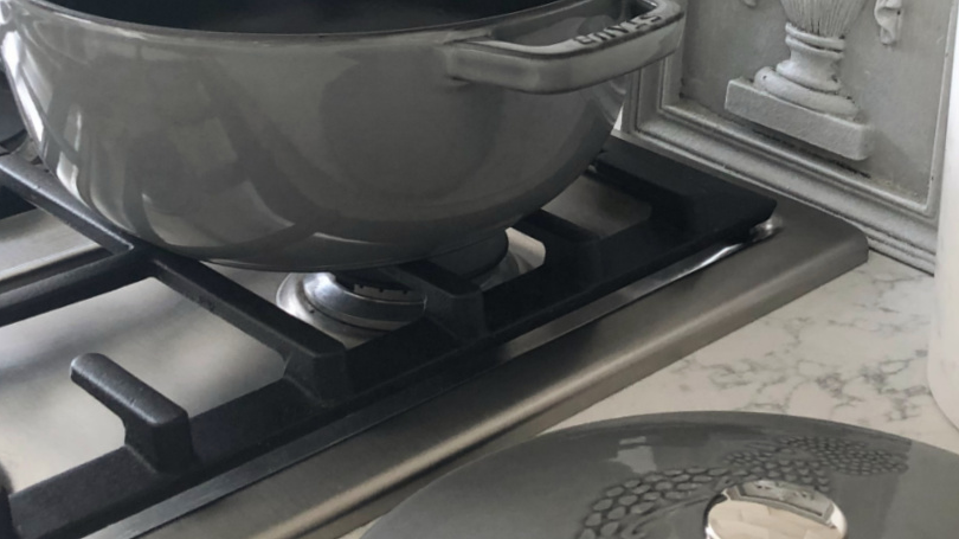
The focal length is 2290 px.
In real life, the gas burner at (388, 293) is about 0.113 m long.
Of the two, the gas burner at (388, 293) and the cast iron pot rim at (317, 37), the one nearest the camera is the cast iron pot rim.
